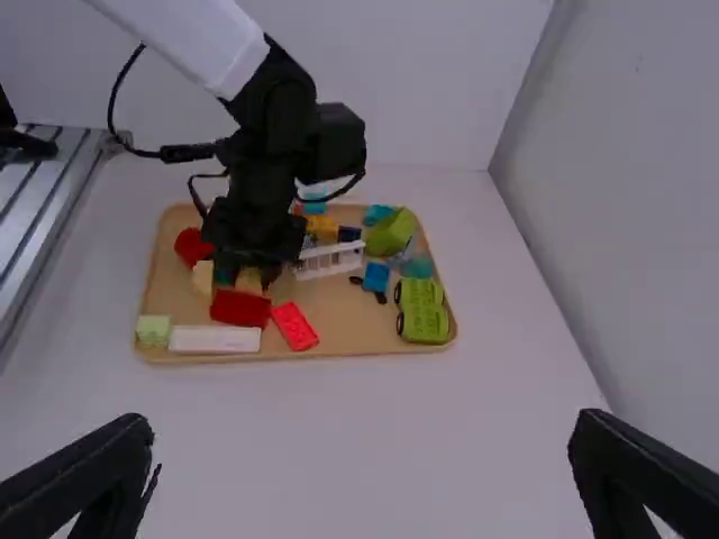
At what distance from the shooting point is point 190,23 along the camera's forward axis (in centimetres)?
26.4

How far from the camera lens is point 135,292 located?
0.533m

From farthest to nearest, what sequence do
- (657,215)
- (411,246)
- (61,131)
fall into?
(61,131) > (411,246) > (657,215)

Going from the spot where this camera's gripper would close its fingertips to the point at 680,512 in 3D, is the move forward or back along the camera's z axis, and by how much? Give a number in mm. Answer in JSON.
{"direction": "back", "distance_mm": 31}

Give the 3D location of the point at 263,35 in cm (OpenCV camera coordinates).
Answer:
(-6.7, -16.5, 30.1)

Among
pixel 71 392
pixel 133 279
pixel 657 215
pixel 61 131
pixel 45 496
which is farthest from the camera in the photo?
pixel 61 131

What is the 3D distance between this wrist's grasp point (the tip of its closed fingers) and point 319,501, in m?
0.358

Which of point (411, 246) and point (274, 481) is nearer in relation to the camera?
point (274, 481)

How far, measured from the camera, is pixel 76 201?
606 mm

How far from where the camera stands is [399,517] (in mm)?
406

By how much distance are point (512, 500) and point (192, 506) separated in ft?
0.994

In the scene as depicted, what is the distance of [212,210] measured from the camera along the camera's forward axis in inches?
18.05

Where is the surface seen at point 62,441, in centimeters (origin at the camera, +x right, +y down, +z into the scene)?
(-27.9, 15.6, 40.8)

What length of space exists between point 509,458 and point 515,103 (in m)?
0.603

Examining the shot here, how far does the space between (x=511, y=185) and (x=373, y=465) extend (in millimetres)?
566

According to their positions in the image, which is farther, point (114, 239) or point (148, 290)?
point (114, 239)

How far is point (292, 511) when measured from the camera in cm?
39.6

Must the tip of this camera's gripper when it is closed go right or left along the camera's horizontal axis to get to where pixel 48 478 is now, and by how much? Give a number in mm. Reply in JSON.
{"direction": "left", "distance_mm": 48}

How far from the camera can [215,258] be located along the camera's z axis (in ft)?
1.544

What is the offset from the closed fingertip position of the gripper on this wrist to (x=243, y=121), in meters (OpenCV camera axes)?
(-0.089, -0.150, 0.236)

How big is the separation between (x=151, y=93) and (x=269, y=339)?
436mm

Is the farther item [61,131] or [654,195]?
[61,131]

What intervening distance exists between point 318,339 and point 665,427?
395 mm

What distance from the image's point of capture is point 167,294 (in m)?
0.534

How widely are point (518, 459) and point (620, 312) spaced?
0.755ft

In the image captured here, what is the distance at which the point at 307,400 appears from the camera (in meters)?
0.472

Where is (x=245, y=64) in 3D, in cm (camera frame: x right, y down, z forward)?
(-7.8, -14.3, 29.7)
